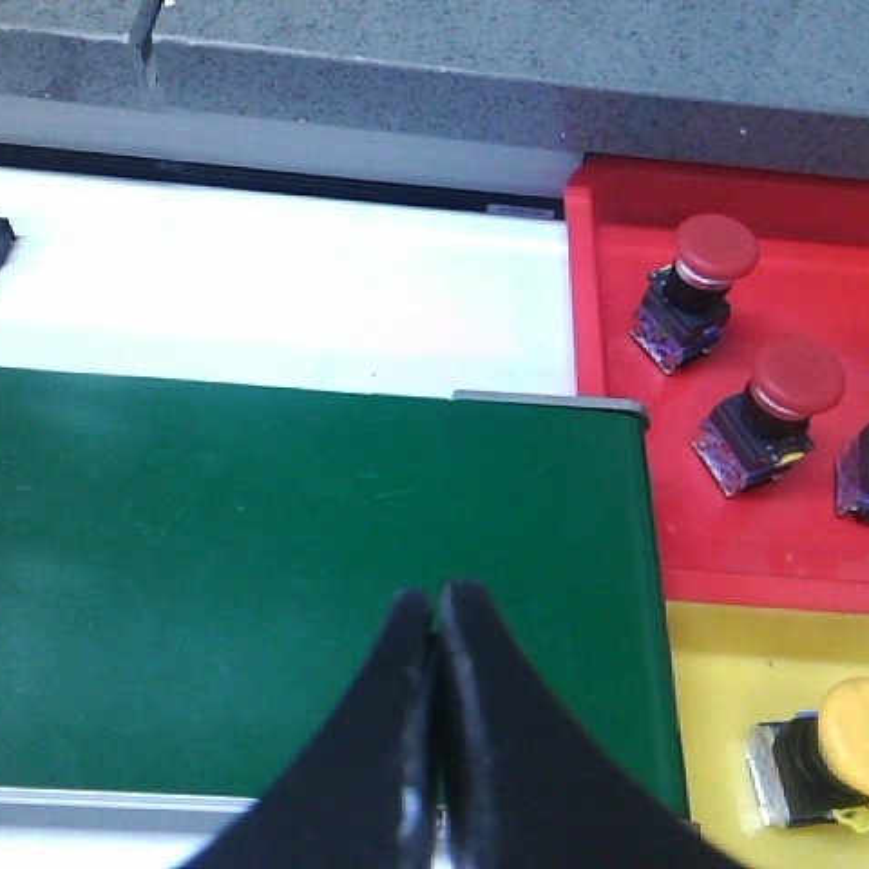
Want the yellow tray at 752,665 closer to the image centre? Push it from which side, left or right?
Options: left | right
right
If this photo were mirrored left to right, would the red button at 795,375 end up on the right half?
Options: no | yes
no
